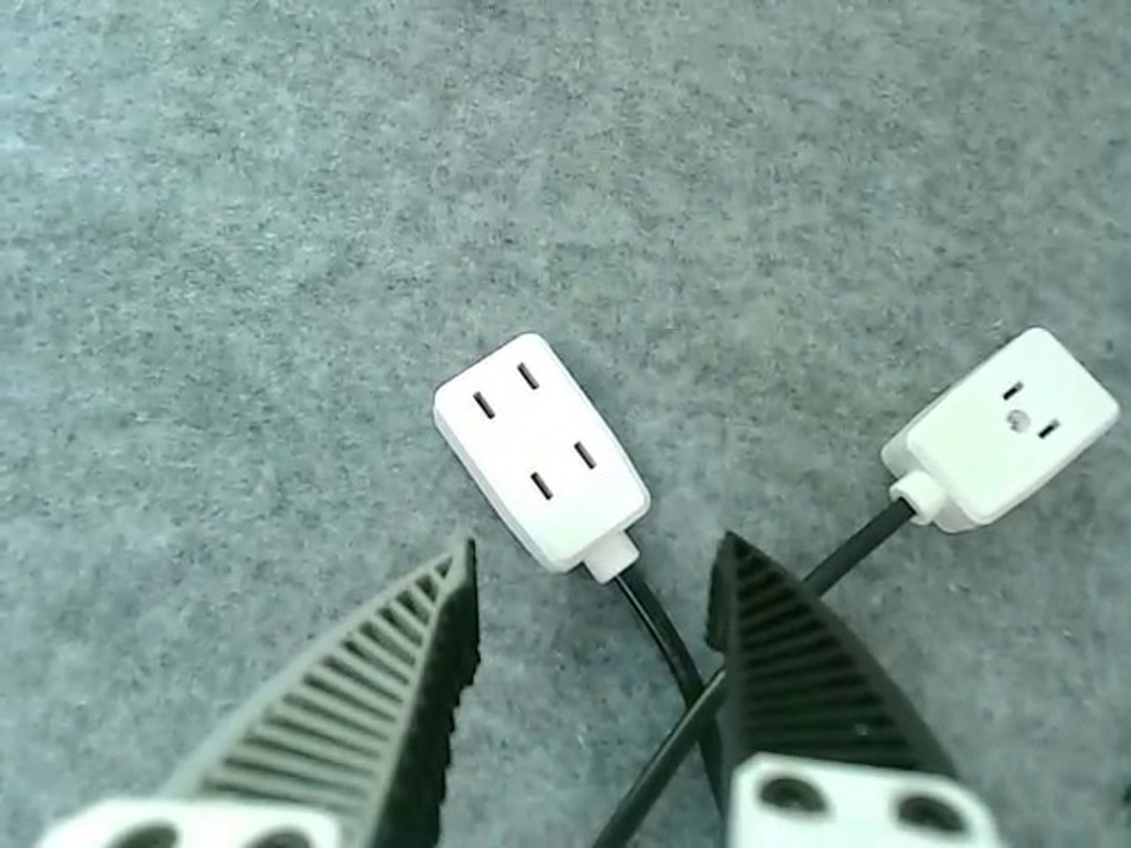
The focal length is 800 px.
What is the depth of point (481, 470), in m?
0.145
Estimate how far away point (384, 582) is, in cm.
15.0
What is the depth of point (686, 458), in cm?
16.5
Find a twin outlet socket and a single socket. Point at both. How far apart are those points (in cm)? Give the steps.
Twin outlet socket: at (539, 451), depth ≈ 14.6 cm
Single socket: at (1006, 430), depth ≈ 15.9 cm
Difference in the image plane ≈ 9.2 cm
Depth difference = 15.9 - 14.6 = 1.3 cm
Straight-line distance = sqrt(difference in the image plane^2 + depth difference^2) = sqrt(9.2^2 + 1.3^2) = 9.3 cm
